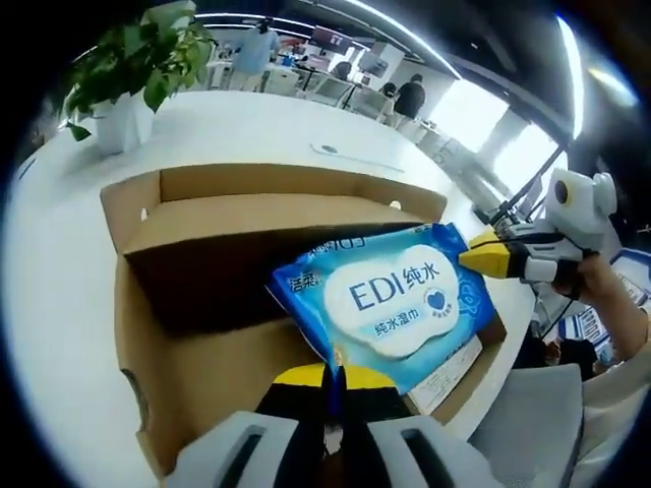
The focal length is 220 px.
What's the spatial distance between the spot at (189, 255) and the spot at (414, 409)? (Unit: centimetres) 17.4 centimetres
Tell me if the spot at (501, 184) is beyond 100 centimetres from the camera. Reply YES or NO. YES
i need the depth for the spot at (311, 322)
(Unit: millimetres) 110 millimetres
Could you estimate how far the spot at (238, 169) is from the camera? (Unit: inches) 8.5 inches
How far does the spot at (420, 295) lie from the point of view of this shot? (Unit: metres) 0.144 metres
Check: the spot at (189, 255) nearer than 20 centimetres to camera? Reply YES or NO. YES
